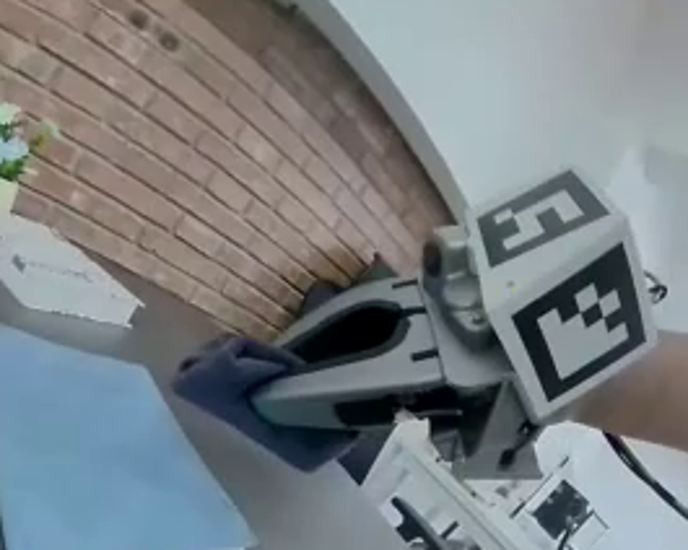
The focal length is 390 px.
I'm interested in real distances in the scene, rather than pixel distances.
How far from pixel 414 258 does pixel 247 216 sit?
2.005 ft

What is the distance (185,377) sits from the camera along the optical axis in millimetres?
201

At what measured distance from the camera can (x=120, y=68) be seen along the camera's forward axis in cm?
67.7

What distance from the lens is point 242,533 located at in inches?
7.98

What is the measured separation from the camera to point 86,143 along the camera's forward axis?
669 millimetres

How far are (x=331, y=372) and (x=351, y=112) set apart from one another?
95.3cm

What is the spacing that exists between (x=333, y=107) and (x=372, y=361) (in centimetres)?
92.0

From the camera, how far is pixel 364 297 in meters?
0.25

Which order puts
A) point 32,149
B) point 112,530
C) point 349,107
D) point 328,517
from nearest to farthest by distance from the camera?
point 112,530 < point 328,517 < point 32,149 < point 349,107

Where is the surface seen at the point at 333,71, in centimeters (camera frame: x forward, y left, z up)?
(96.8, 0.5, 48.2)

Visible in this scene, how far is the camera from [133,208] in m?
0.76

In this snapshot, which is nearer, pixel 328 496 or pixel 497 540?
pixel 328 496

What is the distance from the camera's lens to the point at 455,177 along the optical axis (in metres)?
1.14

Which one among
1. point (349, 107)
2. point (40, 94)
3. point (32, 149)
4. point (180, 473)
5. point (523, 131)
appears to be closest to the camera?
point (180, 473)

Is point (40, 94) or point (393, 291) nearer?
point (393, 291)

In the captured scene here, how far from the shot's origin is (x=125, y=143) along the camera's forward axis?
0.72 metres

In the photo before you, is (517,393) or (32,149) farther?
(32,149)

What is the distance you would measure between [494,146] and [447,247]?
1.12 metres

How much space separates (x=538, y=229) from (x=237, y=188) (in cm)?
81.4

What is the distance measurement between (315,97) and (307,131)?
3.15 inches

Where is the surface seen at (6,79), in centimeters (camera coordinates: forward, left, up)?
(54.5, 53.9, 40.5)

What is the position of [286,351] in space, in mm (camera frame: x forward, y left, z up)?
(223, 32, -43)

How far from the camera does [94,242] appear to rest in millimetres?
720
